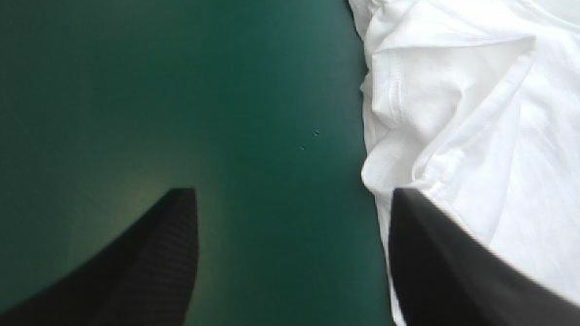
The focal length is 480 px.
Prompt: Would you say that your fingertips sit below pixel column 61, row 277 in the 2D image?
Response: No.

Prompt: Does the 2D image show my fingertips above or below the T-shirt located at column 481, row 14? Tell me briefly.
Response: In the 2D image, the fingertips are below the T-shirt located at column 481, row 14.

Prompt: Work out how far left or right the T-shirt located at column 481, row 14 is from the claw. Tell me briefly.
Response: Best guess: 12.7 cm right.

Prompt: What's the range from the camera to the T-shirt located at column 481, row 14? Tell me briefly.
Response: 32.5 cm from the camera.

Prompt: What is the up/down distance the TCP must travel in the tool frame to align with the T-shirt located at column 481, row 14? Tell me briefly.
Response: I'd say 0.8 cm up.

